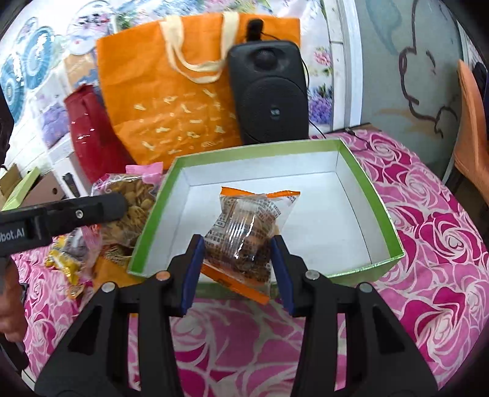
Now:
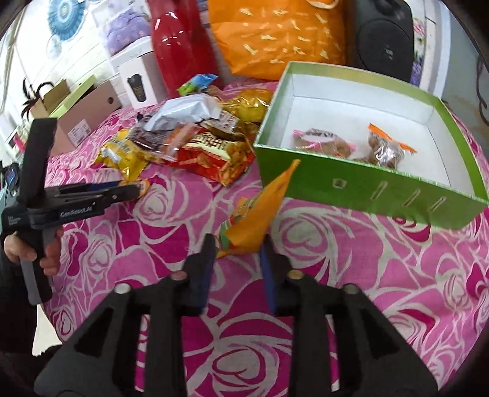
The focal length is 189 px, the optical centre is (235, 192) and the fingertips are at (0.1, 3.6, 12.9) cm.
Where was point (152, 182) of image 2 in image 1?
[87, 285]
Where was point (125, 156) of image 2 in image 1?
[66, 264]
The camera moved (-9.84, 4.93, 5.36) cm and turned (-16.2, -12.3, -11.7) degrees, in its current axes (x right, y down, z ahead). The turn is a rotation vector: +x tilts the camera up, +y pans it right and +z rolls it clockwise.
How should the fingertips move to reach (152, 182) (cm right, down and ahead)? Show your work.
Same point in image 1: (87, 285)
Lens distortion: too large to triangulate
Estimated depth ≈ 23.4 cm
Right of the camera ≈ -11.2 cm
Down from the camera ≈ -1.4 cm
Offset = (right, down, depth) − fingertips = (-11.2, -1.4, 23.4) − (0.1, 3.6, 12.9) = (-11.3, -5.0, 10.5) cm
Between the fingers? no
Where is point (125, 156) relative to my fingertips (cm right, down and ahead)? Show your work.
Same point in image 1: (66, 264)
Lens distortion: too large to triangulate
Estimated depth ≈ 23.8 cm
Right of the camera ≈ -16.1 cm
Down from the camera ≈ -5.2 cm
Offset = (right, down, depth) − fingertips = (-16.1, -5.2, 23.8) − (0.1, 3.6, 12.9) = (-16.2, -8.8, 10.9) cm
Between the fingers? no
